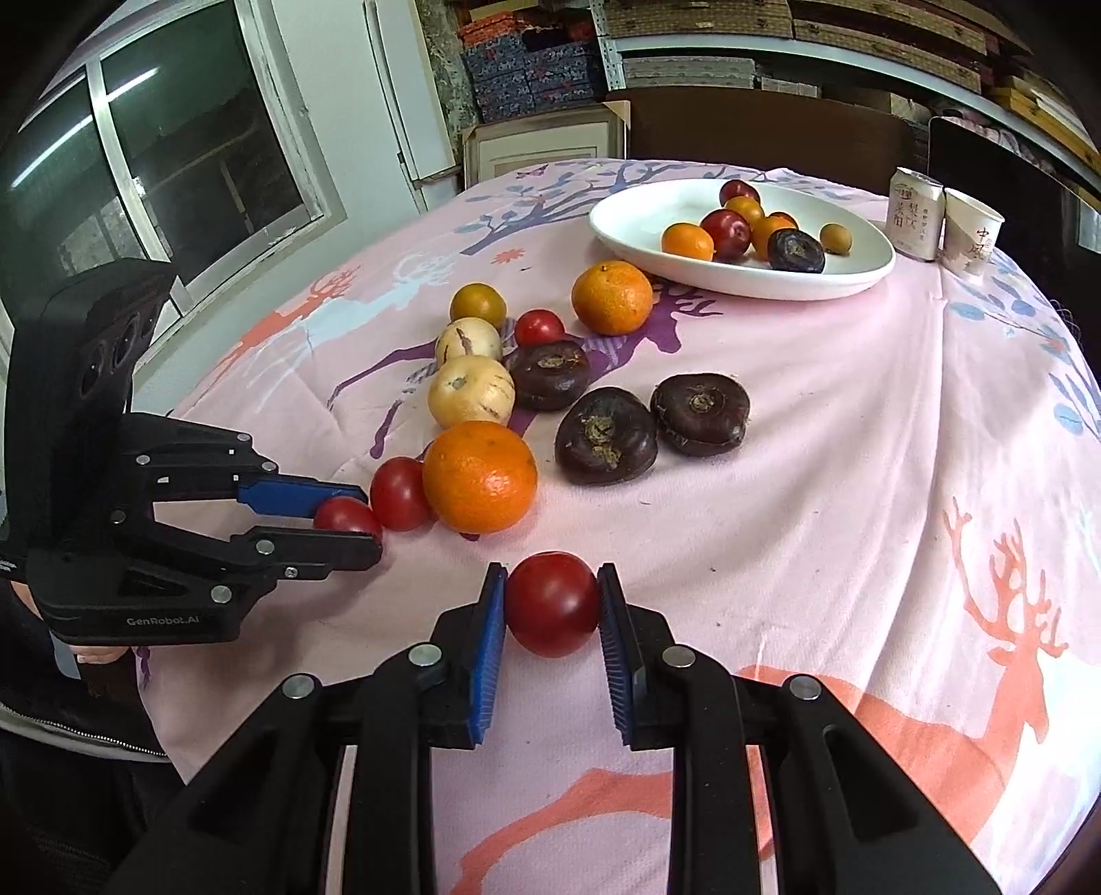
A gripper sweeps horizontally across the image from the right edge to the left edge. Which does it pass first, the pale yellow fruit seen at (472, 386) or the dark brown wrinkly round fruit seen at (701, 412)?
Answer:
the dark brown wrinkly round fruit
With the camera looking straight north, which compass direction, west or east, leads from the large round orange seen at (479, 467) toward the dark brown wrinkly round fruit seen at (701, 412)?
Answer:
east
